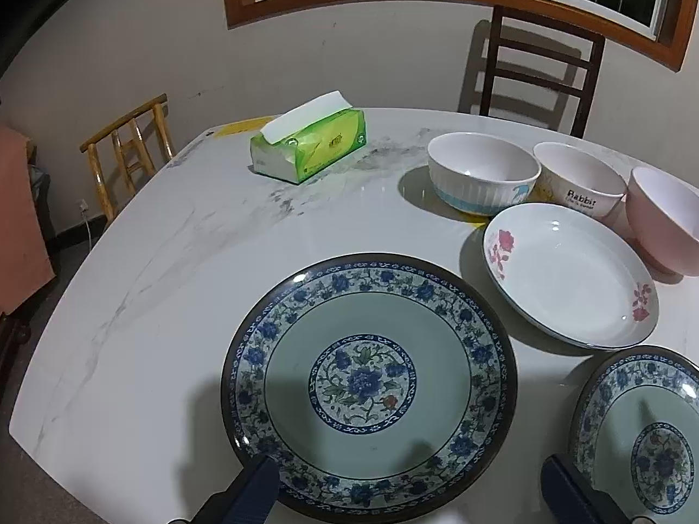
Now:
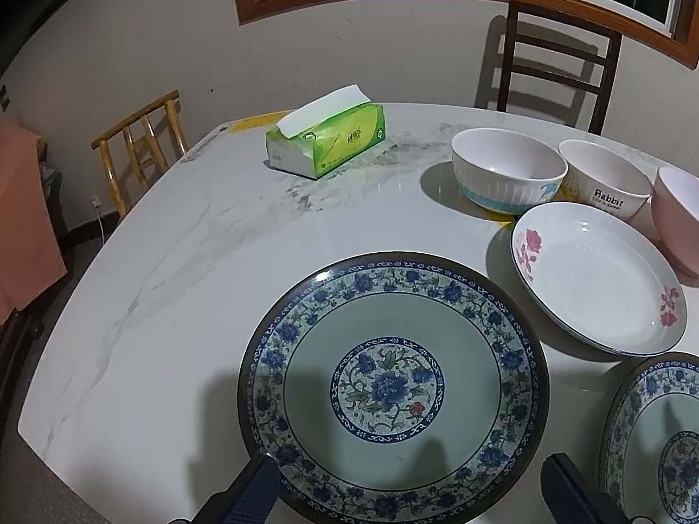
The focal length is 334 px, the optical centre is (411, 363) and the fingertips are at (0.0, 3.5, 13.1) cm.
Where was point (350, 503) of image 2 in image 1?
[327, 491]
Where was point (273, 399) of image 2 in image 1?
[254, 394]
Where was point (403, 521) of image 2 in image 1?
[377, 507]
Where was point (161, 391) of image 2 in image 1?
[150, 392]
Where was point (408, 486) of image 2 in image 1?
[382, 474]
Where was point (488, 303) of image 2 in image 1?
[459, 300]
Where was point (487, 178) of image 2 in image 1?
[461, 181]
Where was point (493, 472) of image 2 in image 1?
[463, 460]
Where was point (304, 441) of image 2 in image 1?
[283, 433]
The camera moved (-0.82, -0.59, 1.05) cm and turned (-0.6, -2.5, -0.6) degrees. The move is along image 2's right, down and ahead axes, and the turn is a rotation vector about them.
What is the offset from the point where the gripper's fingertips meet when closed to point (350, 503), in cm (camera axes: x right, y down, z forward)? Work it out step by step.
Same point in image 1: (327, 491)
Lens distortion: small
With the camera's turn undone = (327, 491) rotated by (0.6, 2.5, 0.6) degrees = (341, 485)
Shift in y = 485 - 503 = -18 px
Pixels from centre = 485 - 363 = 122 px
Depth = (focal length × move down - pixels from centre × move ahead) / shift = (334 × (-0.59) - 122 × 1.05) / (-18) = (-197.06 - 128.1) / (-18) = -325.16 / (-18) = 18.1 cm
Right of the camera ≈ -3.5 cm
Down from the camera ≈ 8.2 cm
Offset = (right, down, depth) - fingertips = (-3.5, 8.2, 18.1) - (0.0, 3.5, 13.1) = (-3.5, 4.7, 5.0) cm
Between the fingers? no
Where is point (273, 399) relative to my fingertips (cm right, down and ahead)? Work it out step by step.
Same point in image 1: (254, 394)
Lens distortion: small
With the camera's turn undone = (254, 394) rotated by (0.6, 2.5, 0.6) degrees = (271, 388)
Shift in y = 388 - 399 = -11 px
Pixels from centre = 388 - 363 = 25 px
Depth = (focal length × move down - pixels from centre × move ahead) / shift = (334 × (-0.59) - 25 × 1.05) / (-11) = (-197.06 - 26.25) / (-11) = -223.31 / (-11) = 20.3 cm
Right of the camera ≈ -8.9 cm
Down from the camera ≈ 2.4 cm
Offset = (right, down, depth) - fingertips = (-8.9, 2.4, 20.3) - (0.0, 3.5, 13.1) = (-8.9, -1.1, 7.2) cm
Between the fingers? no
